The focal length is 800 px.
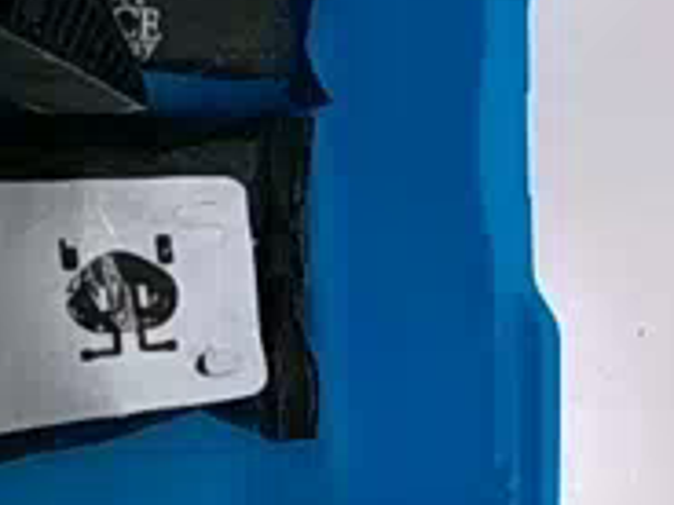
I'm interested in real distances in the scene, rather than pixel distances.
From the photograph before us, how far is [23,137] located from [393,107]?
0.300ft

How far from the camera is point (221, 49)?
21.7cm

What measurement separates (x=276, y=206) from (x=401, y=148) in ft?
0.121

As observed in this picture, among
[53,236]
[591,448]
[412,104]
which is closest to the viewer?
[53,236]

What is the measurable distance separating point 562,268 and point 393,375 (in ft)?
0.314

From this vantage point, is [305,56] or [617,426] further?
[617,426]

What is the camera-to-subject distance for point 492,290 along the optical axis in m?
0.196

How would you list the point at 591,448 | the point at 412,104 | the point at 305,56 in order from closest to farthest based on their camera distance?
the point at 412,104 → the point at 305,56 → the point at 591,448

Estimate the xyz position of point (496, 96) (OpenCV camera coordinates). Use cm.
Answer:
(3.9, -3.7, 19.2)

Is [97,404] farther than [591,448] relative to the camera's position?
No

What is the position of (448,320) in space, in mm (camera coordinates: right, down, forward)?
(30, 18, 209)

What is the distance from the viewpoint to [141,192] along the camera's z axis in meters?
0.194

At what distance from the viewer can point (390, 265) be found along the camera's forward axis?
0.225m

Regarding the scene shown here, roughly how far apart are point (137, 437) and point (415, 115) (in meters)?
0.120

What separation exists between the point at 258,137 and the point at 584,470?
189mm

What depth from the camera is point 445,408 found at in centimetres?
21.3

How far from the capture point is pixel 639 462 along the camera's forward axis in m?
0.316

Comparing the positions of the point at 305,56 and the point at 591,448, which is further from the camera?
the point at 591,448

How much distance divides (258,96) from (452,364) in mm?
95

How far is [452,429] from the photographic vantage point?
0.695 feet

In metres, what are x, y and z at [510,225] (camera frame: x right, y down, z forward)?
(0.044, -0.007, 0.196)

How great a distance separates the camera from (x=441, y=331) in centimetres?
21.2

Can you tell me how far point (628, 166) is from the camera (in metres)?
0.300
